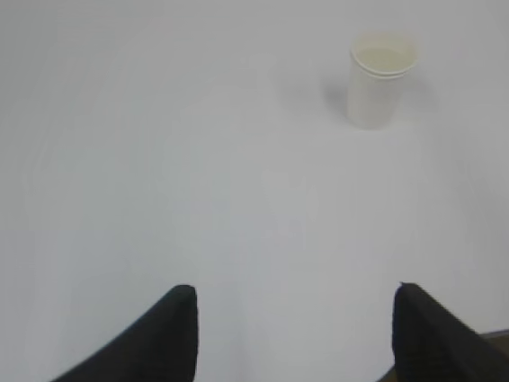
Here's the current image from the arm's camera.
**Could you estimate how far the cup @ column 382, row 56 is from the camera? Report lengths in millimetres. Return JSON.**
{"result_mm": 472}

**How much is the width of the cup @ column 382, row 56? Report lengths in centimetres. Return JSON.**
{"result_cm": 5.8}

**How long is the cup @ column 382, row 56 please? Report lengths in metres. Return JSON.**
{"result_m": 0.098}

